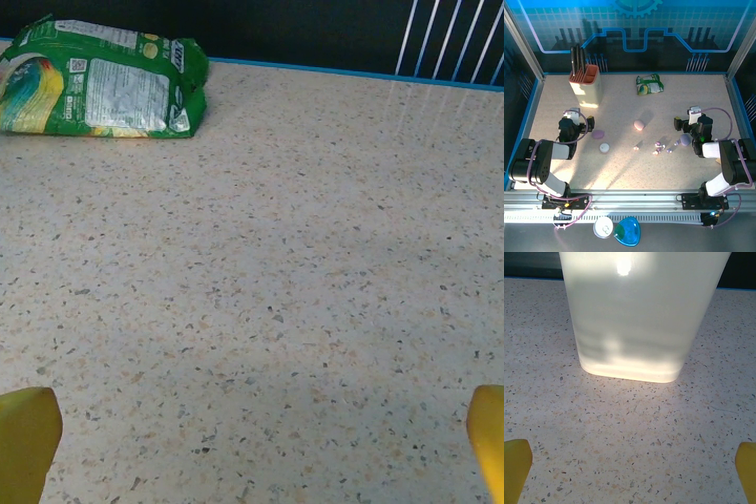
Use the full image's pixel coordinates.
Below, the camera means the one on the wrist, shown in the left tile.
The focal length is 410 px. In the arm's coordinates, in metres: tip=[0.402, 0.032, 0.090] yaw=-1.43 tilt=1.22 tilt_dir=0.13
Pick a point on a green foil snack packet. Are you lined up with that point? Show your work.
Green foil snack packet: pixel (87, 91)
Spot straight below the gripper: (254, 498)
Offset right in the picture ≈ -0.123 m
Offset up in the picture ≈ 0.250 m
Picture right, in the arm's axes = (cos(yaw), sin(yaw)) = (cos(-1.43), sin(-1.43)) = (0.140, -0.990)
Picture up, in the arm's axes = (-sin(yaw), cos(yaw)) = (0.990, 0.140)
Move = offset right * picture right + offset up * picture up = -0.123 * (0.140, -0.990) + 0.250 * (0.990, 0.140) = (0.230, 0.157) m
Target = tip + move = (0.402, 0.032) + (0.230, 0.157) = (0.632, 0.189) m
Distance to move = sqrt(0.230^2 + 0.157^2) = 0.278 m
Lined up (within 0.02 m)? 0.278 >= 0.02, so no
